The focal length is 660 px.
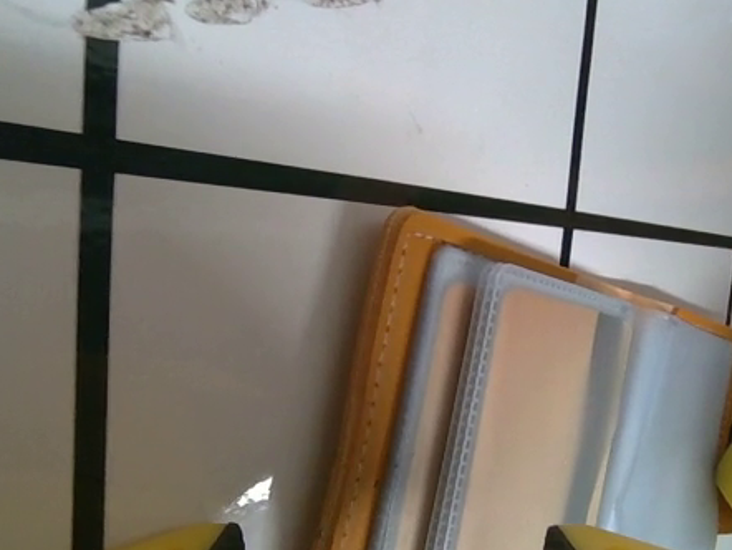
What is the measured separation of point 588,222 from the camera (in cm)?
14.8

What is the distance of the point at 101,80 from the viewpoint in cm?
7.8

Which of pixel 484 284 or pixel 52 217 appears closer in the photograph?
pixel 52 217

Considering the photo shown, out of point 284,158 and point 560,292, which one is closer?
point 284,158

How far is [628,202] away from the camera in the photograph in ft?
0.522

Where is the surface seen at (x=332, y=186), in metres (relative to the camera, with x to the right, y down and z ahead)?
(-0.005, -0.013, 0.100)

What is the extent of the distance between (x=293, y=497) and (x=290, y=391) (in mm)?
17

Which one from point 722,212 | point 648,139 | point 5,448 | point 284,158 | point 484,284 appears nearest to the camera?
point 5,448

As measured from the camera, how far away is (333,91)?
0.099 m

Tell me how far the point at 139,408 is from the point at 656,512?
14.7 centimetres

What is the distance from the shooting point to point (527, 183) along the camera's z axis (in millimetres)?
132

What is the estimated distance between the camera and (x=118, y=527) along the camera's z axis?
3.28 inches

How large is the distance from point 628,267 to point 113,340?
0.417 feet

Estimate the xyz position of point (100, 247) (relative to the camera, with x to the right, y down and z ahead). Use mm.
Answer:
(-32, -3, 79)

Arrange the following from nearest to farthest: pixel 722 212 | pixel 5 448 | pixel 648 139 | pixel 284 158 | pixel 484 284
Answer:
1. pixel 5 448
2. pixel 284 158
3. pixel 484 284
4. pixel 648 139
5. pixel 722 212

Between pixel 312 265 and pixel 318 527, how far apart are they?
43mm

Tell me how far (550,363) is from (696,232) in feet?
0.285

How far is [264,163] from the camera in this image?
9.3cm

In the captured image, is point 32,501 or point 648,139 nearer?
point 32,501

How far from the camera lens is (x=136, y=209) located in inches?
3.21

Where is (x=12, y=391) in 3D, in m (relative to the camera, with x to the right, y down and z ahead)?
(-0.040, 0.013, 0.074)

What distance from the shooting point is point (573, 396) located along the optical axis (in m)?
0.136

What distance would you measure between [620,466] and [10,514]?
13.0 cm
